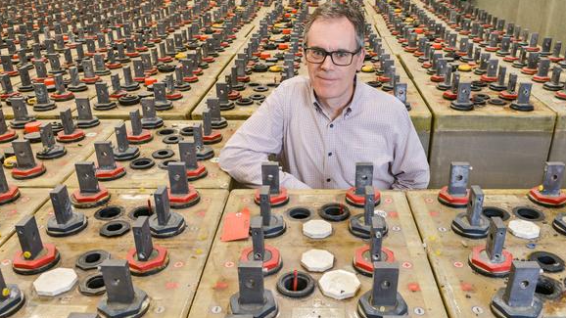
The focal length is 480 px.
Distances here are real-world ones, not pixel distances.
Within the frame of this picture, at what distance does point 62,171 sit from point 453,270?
1698 millimetres

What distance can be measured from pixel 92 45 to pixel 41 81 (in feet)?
4.38

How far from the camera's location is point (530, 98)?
10.4 ft

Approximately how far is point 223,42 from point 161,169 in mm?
3063

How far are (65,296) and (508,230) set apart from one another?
1.41 m

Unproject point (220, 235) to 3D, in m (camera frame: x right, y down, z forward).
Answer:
(-0.21, 0.26, 1.66)

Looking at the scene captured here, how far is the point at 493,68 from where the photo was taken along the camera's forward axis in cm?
352

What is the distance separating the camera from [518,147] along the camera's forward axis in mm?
3057

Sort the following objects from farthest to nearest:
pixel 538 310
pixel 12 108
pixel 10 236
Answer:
pixel 12 108 → pixel 10 236 → pixel 538 310

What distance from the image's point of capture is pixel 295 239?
5.28 feet

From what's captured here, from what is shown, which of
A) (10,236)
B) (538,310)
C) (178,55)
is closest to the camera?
(538,310)

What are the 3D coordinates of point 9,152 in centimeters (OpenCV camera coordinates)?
(-133, -3, 234)

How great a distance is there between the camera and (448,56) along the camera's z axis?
428cm

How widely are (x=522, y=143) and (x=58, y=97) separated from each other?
3024 millimetres

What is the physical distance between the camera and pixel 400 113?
93.3 inches

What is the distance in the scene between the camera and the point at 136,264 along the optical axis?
1.45 metres

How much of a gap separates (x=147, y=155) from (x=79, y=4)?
5.96 meters

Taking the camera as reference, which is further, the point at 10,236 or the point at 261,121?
the point at 261,121

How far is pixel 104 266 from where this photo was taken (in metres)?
1.25

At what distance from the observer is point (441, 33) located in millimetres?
5136

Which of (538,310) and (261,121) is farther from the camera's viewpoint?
(261,121)

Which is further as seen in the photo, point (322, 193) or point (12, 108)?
point (12, 108)

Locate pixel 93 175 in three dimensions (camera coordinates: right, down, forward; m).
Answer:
(-0.73, 0.06, 1.86)
